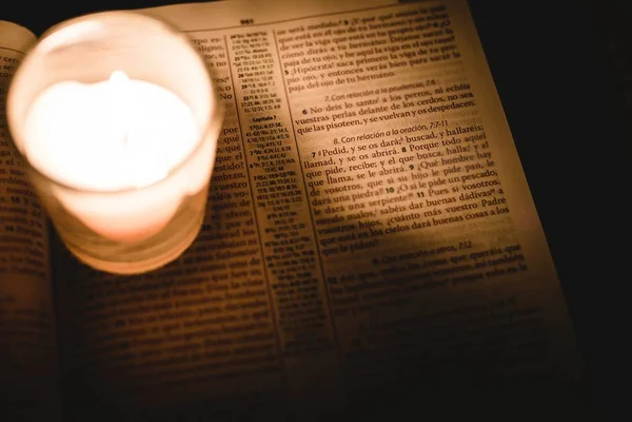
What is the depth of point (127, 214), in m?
0.29
